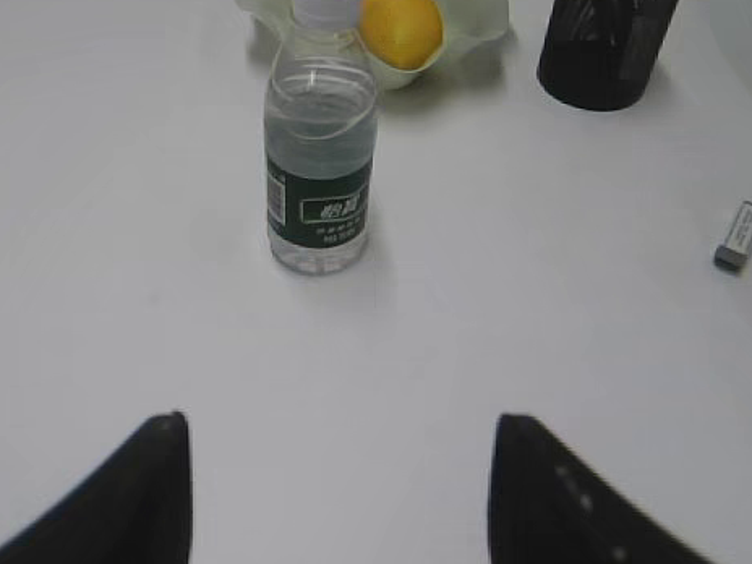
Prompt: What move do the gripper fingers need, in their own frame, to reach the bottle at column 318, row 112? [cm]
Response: left 0.6, up 0.4 and forward 28.2

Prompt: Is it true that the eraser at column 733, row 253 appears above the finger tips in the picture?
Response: Yep.

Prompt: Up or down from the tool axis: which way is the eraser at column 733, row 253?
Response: down

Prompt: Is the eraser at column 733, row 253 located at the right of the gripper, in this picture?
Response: Yep.

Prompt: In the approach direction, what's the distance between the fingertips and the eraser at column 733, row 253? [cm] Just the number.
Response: 33.8

